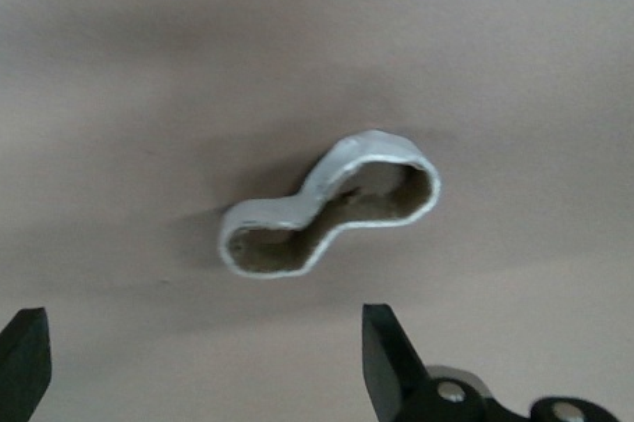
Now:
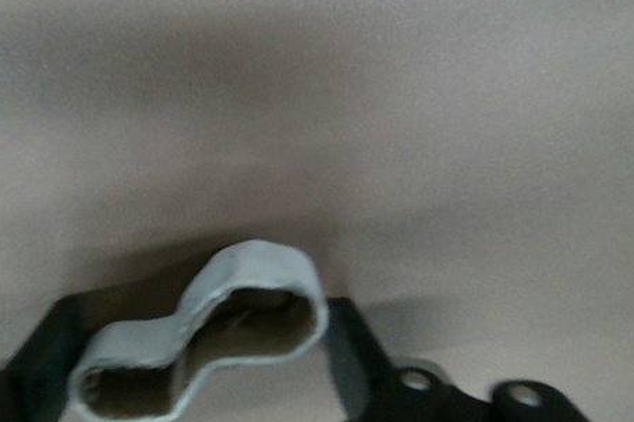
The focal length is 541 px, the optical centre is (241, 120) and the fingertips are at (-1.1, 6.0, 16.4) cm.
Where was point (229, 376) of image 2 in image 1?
[351, 239]
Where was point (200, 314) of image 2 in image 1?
[334, 185]
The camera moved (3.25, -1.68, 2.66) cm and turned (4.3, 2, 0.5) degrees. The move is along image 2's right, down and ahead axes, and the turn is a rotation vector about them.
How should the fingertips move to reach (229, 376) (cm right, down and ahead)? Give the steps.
Match in image 1: (351, 239)
Lens distortion: small
With the camera's turn undone = (351, 239) rotated by (-4.3, -2, -0.5) degrees = (335, 281)
Shift in x = 335 − 229 = 106 px
Pixels from centre = 335 − 241 = 94 px
Depth = (focal length × move right − pixels from centre × move ahead) / shift = (541 × 3.25 − 94 × 2.66) / 106 = (1758.25 − 250.04) / 106 = 1508.21 / 106 = 14.2 cm
Right of the camera = (x − centre x) × depth / focal length = (229 − 241) × 14.2 / 541 = -0.3 cm
Down from the camera = (y − centre y) × depth / focal length = (376 − 120) × 14.2 / 541 = 6.7 cm
Offset = (right, down, depth) − fingertips = (-0.3, 6.7, 14.2) − (-1.1, 6.0, 16.4) = (0.8, 0.7, -2.2) cm
Between the fingers? yes
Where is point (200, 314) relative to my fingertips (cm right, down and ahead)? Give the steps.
Match in image 1: (334, 185)
Lens distortion: small
With the camera's turn undone = (334, 185) rotated by (-4.3, -2, -0.5) degrees = (316, 225)
Shift in x = 316 − 200 = 116 px
Pixels from centre = 316 − 241 = 75 px
Depth = (focal length × move right − pixels from centre × move ahead) / shift = (541 × 3.25 − 75 × 2.66) / 116 = (1758.25 − 199.5) / 116 = 1558.75 / 116 = 13.4 cm
Right of the camera = (x − centre x) × depth / focal length = (200 − 241) × 13.4 / 541 = -1.0 cm
Down from the camera = (y − centre y) × depth / focal length = (314 − 120) × 13.4 / 541 = 4.8 cm
Offset = (right, down, depth) − fingertips = (-1.0, 4.8, 13.4) − (-1.1, 6.0, 16.4) = (0.1, -1.2, -3.0) cm
Between the fingers? maybe
